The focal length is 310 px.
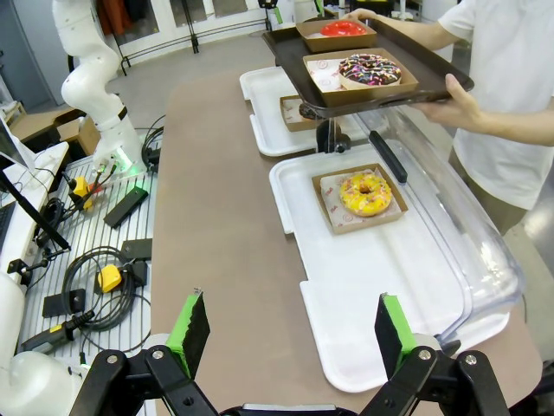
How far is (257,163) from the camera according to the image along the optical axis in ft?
2.287

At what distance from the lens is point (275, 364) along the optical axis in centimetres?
42.2

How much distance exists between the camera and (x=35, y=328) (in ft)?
2.059

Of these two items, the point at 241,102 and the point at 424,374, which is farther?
the point at 241,102

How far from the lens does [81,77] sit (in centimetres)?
69.8

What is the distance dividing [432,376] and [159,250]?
56.6 cm

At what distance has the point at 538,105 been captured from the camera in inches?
16.70

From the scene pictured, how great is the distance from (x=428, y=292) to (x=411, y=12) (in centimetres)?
346.6

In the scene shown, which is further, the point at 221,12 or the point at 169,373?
the point at 221,12

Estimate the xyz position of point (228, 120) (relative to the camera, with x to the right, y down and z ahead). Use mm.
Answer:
(-136, -258, 827)

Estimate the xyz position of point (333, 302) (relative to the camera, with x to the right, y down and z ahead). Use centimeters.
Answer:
(8.5, 13.3, 46.4)

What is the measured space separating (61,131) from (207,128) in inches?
85.57

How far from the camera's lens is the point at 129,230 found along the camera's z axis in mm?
812

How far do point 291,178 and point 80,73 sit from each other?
670 mm

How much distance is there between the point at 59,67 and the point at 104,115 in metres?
3.417

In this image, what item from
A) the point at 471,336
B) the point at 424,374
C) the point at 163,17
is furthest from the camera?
the point at 163,17

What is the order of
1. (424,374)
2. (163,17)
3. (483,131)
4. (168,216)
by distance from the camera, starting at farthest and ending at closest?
(163,17) → (168,216) → (483,131) → (424,374)

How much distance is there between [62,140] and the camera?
81.17 inches

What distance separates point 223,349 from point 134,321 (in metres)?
0.318

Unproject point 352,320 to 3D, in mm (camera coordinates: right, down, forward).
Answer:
(111, 155, 442)

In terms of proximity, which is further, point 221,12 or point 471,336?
point 221,12

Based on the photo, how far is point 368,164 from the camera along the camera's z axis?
60.2 centimetres

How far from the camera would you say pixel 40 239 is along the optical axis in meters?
0.807
